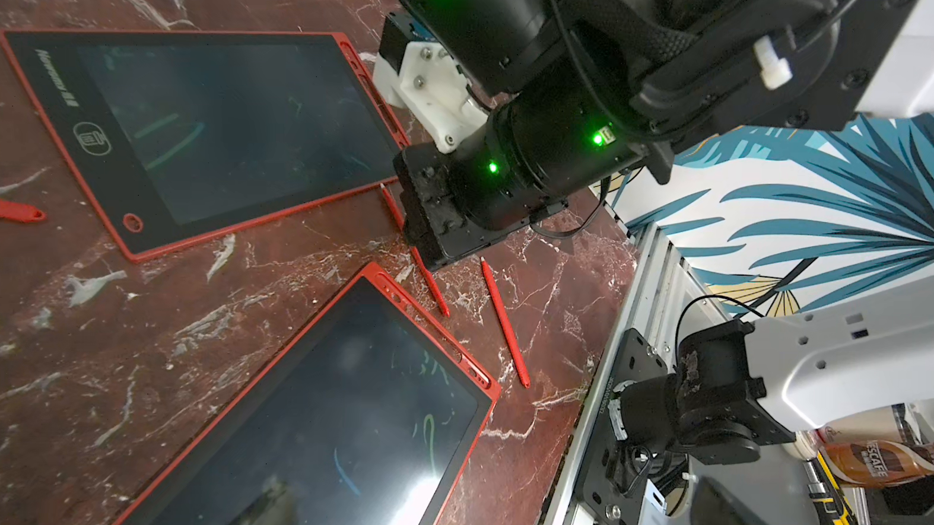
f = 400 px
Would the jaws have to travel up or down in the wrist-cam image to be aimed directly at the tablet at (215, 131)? up
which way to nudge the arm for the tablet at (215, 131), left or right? left
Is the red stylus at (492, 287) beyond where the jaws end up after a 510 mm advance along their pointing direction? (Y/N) N
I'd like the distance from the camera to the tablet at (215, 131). about 272 mm
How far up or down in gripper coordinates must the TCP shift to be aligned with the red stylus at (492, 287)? down: 94 mm
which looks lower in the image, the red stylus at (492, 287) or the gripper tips the gripper tips
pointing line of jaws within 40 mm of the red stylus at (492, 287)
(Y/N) N
